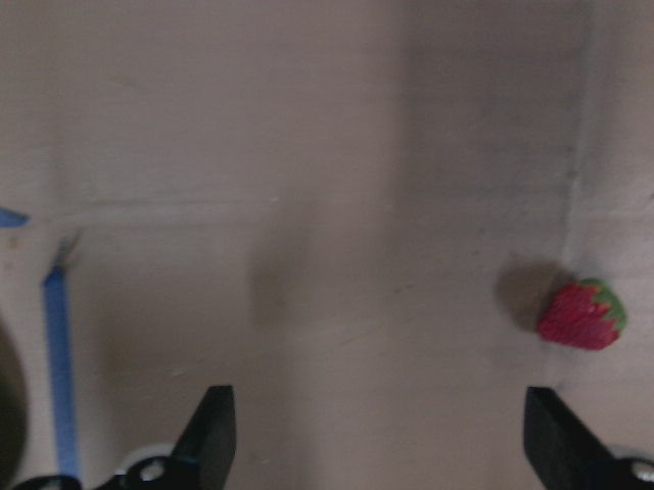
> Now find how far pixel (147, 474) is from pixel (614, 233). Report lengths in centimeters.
About 23.4 cm.
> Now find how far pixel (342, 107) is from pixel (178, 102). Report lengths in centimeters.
About 7.0 cm.
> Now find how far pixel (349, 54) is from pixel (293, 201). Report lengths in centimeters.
About 6.8 cm.
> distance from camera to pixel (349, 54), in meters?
Maybe 0.204 m.
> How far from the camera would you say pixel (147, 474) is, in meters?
Maybe 0.100 m.
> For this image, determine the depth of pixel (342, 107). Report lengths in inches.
It's 8.2 in away.
